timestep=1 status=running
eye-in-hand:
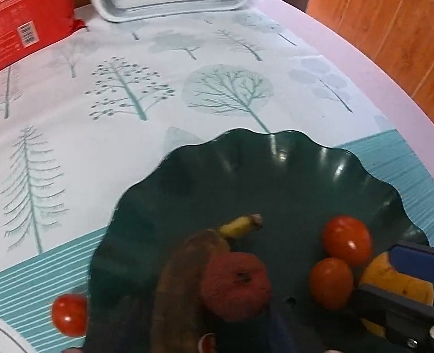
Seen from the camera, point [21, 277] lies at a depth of 15.0 cm.
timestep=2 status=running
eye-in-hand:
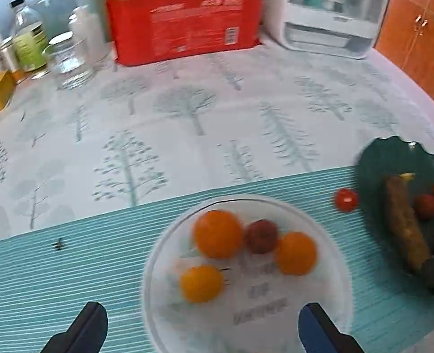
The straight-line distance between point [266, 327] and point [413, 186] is 28.3 cm.
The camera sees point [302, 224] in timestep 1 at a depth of 18.4 cm.
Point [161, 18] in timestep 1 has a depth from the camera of 37.5 cm.
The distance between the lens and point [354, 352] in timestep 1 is 13.4 cm.
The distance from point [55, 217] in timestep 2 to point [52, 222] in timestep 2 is 0.7 cm.
